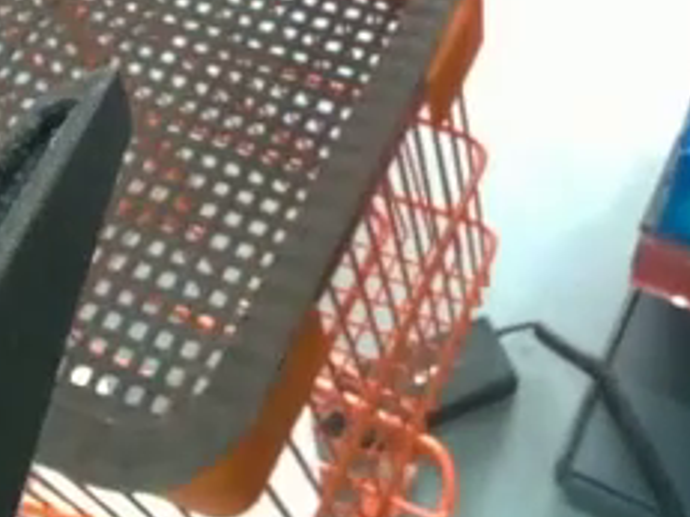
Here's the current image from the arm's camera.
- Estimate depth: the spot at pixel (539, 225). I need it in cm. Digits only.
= 126.6
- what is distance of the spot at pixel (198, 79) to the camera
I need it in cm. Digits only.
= 43.9
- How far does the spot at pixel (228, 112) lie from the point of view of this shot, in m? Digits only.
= 0.427
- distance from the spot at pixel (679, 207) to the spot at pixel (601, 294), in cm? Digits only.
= 54.6
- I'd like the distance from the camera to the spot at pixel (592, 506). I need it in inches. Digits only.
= 41.2
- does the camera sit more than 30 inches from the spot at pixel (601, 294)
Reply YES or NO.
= YES
